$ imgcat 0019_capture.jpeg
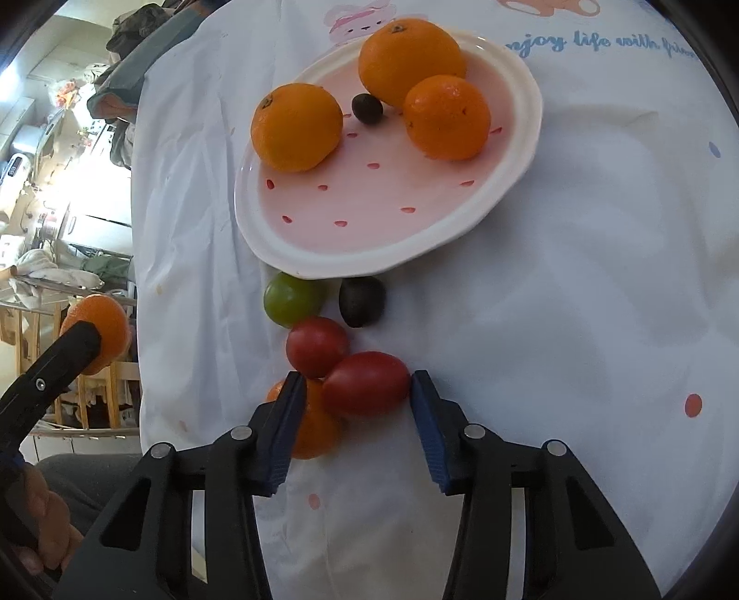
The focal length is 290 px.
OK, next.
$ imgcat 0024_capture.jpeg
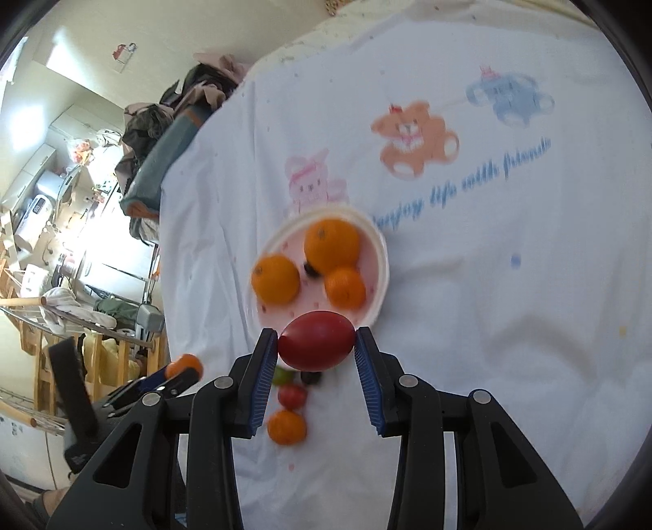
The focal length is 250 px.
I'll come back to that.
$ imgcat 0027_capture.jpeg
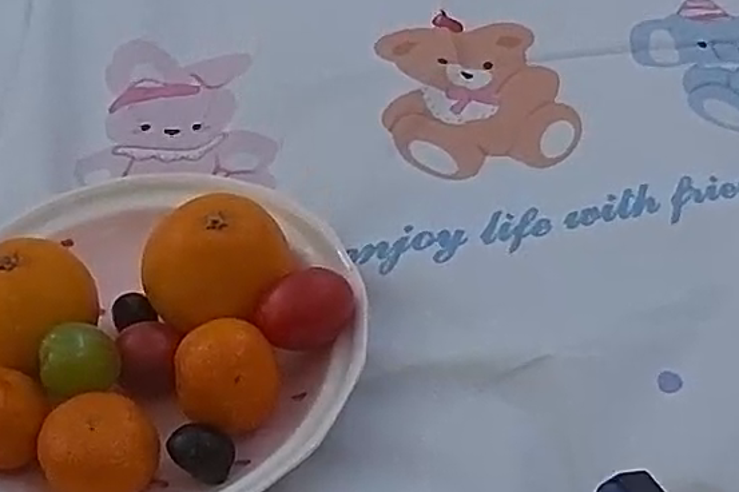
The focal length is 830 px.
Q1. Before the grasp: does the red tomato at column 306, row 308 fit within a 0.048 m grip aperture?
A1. yes

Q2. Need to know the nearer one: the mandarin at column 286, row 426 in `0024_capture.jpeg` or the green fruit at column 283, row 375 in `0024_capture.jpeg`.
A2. The mandarin, by the look of it.

